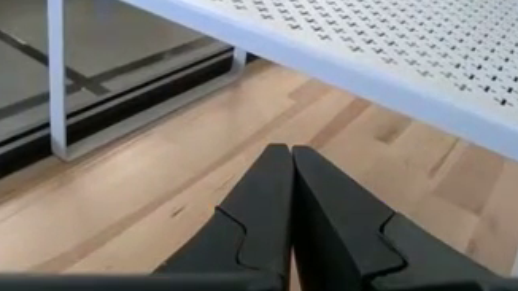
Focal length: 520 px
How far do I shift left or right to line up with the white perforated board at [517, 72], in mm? 110 to the right
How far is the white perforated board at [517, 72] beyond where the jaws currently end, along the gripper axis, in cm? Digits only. 12.4
